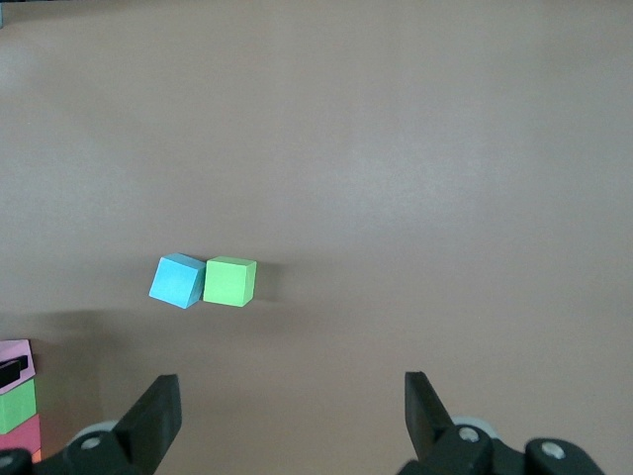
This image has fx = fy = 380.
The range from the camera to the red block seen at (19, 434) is 0.607 m.
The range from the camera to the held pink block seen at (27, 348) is 0.623 m.
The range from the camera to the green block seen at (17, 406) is 0.604 m.
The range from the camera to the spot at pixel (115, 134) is 0.603 m.
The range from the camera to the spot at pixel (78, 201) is 0.612 m.
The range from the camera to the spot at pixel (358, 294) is 0.603 m.
